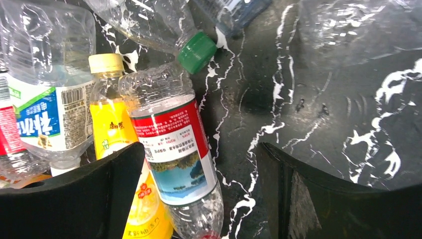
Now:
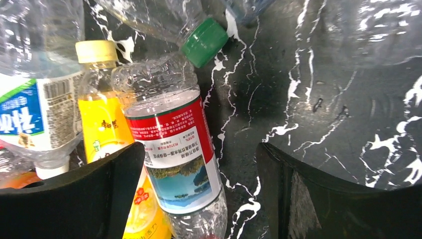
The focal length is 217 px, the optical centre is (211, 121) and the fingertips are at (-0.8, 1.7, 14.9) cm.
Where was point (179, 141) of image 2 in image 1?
[176, 138]
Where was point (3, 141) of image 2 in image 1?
[24, 143]
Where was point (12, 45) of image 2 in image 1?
[38, 59]
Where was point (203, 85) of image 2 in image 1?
[199, 91]
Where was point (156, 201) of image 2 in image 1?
[157, 195]
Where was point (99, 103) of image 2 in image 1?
[107, 107]
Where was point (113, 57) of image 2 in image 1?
[120, 67]
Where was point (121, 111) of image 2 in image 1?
[126, 113]
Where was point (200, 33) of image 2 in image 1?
[192, 44]
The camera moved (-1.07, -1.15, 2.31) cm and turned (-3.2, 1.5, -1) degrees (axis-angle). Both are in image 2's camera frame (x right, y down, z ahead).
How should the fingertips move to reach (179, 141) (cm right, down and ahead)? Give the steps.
Same point in image 1: (176, 138)
Lens distortion: small
With the camera's turn undone = (176, 138) rotated by (3.2, -1.5, 1) degrees = (170, 125)
Disparity in y = 125 - 141 = -16 px
Pixels from centre = 125 - 121 = 4 px
Depth = (focal length × move down - pixels from centre × move ahead) / disparity = (217 × (-1.15) - 4 × 2.31) / (-16) = (-249.55 - 9.24) / (-16) = -258.79 / (-16) = 16.2 cm
Right of the camera = (x - centre x) × depth / focal length = (179 - 211) × 16.2 / 217 = -2.4 cm
Down from the camera = (y - centre y) × depth / focal length = (141 - 121) × 16.2 / 217 = 1.5 cm
Offset = (right, down, depth) - fingertips = (-2.4, 1.5, 16.2) - (-0.8, 1.7, 14.9) = (-1.6, -0.2, 1.3) cm
Would the fingertips close on that exact spot? maybe
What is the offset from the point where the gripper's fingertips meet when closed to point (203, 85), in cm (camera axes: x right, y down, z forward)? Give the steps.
Same point in image 1: (199, 91)
Lens distortion: small
With the camera's turn undone = (199, 91) rotated by (3.2, -1.5, 1) degrees = (194, 78)
Disparity in x = 194 - 203 = -9 px, too small to triangulate
Depth ≈ 19.7 cm
Right of the camera = (x - centre x) × depth / focal length = (203 - 211) × 19.7 / 217 = -0.7 cm
Down from the camera = (y - centre y) × depth / focal length = (85 - 121) × 19.7 / 217 = -3.3 cm
Offset = (right, down, depth) - fingertips = (-0.7, -3.3, 19.7) - (-0.8, 1.7, 14.9) = (0.1, -5.0, 4.8) cm
Would the fingertips close on that exact spot? no
